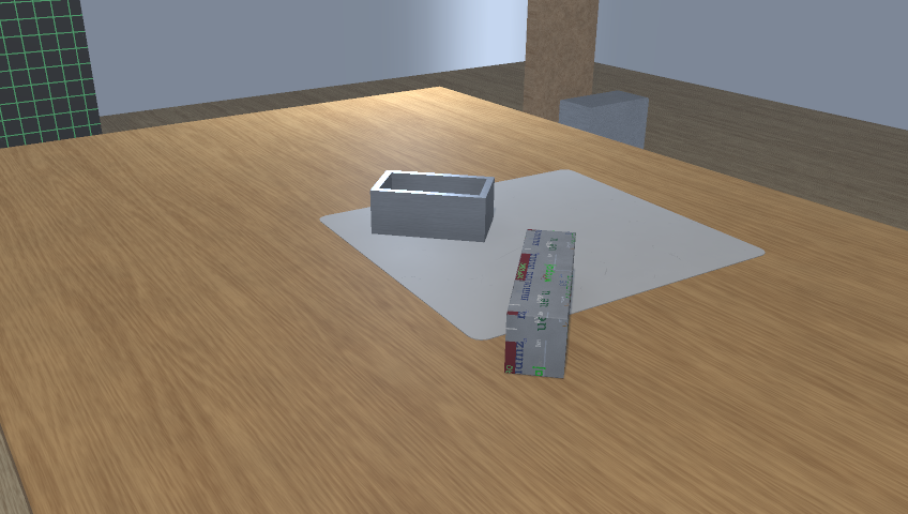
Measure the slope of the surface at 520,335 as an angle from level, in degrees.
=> About 90 deg
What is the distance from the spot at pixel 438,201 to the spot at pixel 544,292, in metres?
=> About 0.284 m
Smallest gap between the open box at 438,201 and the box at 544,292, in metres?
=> About 0.110 m
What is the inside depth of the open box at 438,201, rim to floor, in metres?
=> About 0.048 m
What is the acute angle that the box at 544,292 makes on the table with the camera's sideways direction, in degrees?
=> About 80 deg
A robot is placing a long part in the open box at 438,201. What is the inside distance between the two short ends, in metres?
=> About 0.124 m
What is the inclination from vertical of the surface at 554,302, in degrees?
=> About 90 deg
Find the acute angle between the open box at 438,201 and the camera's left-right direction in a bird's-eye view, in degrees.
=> About 10 deg
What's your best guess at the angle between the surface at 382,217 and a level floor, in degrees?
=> About 90 deg
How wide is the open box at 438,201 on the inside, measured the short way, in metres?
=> About 0.064 m
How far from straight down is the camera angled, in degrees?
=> About 66 deg
